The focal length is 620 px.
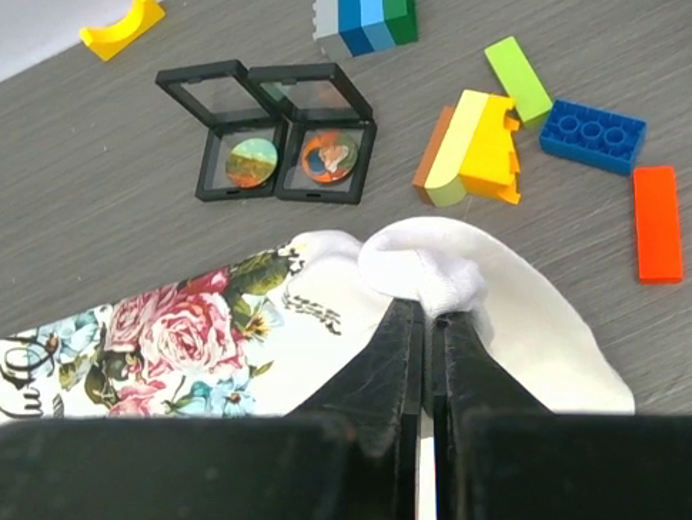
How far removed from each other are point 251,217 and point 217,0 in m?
0.246

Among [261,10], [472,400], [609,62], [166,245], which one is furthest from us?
[261,10]

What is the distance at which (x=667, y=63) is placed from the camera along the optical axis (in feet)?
1.337

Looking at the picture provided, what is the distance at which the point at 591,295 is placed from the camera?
374mm

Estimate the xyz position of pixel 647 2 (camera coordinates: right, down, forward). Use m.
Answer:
(0.226, -0.195, 0.431)

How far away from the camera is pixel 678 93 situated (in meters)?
0.396

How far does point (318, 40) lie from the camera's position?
19.79 inches

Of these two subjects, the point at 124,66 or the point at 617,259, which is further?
the point at 124,66

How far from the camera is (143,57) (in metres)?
0.616

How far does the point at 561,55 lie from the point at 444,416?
0.429 metres

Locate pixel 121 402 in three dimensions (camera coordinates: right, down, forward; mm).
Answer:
(-158, 102, 474)

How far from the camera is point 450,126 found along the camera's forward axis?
16.54 inches

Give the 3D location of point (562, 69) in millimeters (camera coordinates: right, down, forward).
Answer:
(161, -142, 438)

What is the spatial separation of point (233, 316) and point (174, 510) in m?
0.417

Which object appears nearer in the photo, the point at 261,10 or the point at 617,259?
the point at 617,259

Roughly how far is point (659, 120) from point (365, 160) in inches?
8.41

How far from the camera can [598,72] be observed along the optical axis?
42.6cm

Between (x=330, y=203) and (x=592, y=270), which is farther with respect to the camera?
(x=330, y=203)

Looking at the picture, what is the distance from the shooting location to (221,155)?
528 mm

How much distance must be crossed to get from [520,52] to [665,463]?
18.04 inches

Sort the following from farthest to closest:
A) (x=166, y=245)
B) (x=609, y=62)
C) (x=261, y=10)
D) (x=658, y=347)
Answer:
(x=261, y=10)
(x=166, y=245)
(x=609, y=62)
(x=658, y=347)

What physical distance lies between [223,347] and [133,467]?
0.425 m

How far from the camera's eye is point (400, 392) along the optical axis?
90 mm
